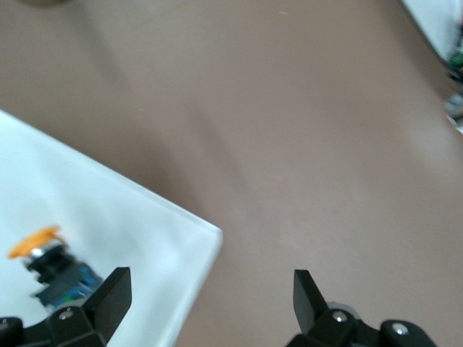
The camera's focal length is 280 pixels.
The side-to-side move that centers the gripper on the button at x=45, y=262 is 143 mm left.
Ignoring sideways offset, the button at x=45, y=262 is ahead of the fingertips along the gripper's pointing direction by 63 mm.
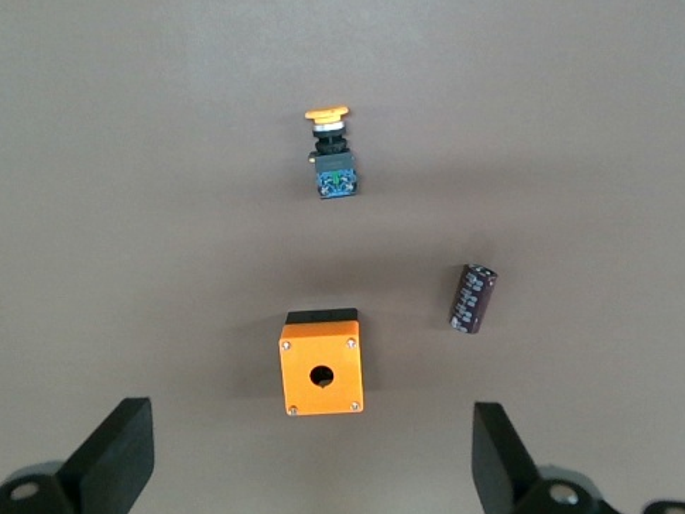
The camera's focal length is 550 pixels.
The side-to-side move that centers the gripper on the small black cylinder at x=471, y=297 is 125 mm right.
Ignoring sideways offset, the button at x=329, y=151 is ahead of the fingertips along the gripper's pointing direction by 337 mm.
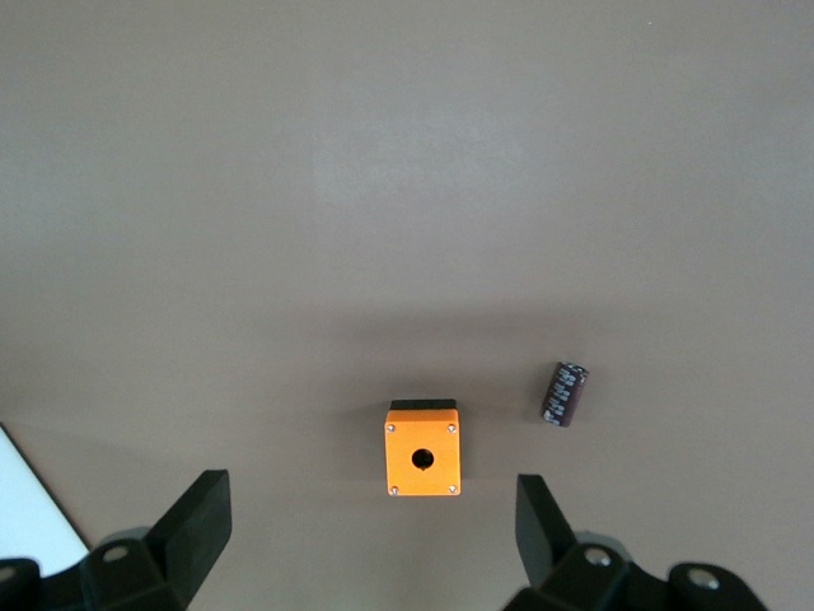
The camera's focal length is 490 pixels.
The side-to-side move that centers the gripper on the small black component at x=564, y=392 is 170 mm right.
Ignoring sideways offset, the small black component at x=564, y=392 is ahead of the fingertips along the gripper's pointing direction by 329 mm.
